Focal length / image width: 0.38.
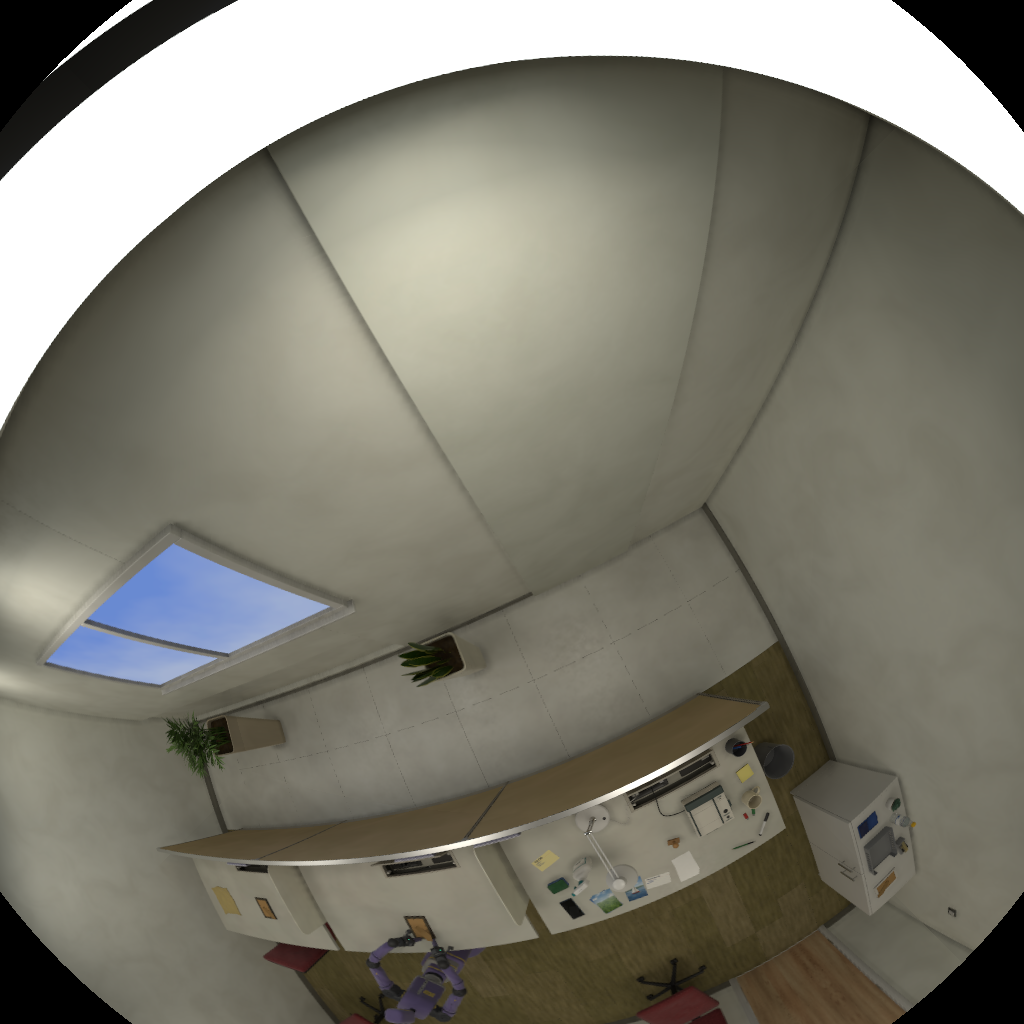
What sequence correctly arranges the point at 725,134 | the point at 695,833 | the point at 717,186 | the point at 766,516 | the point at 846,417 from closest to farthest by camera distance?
1. the point at 725,134
2. the point at 717,186
3. the point at 846,417
4. the point at 695,833
5. the point at 766,516

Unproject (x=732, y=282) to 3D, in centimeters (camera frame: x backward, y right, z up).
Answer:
(-80.6, 60.9, 63.3)

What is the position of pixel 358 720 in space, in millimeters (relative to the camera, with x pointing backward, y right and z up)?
(-2494, -1181, -1603)

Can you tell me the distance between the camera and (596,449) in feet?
4.115

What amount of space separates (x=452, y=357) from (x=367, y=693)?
2.705 m

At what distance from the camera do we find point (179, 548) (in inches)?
30.78

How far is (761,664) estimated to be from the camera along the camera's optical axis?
7.091ft

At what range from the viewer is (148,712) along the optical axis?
185.2cm

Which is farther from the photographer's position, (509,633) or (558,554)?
(509,633)

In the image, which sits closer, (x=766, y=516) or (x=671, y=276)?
(x=671, y=276)

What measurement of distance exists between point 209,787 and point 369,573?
144.51 inches

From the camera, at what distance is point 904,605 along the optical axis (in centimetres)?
100.2

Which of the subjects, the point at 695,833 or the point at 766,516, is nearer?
the point at 695,833

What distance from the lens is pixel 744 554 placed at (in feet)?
7.693

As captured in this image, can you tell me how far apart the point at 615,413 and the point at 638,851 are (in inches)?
78.64

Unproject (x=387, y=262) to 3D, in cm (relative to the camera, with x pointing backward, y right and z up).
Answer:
(-48.6, -19.2, 38.6)

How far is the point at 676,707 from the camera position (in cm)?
213.8

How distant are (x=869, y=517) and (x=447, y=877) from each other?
267.6cm

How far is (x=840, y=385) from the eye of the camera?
1.049 m

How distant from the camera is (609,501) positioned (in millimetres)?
1706

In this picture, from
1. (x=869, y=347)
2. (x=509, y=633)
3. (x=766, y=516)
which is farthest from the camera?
(x=509, y=633)

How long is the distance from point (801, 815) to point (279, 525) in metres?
3.444

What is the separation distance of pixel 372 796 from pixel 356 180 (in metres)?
3.325
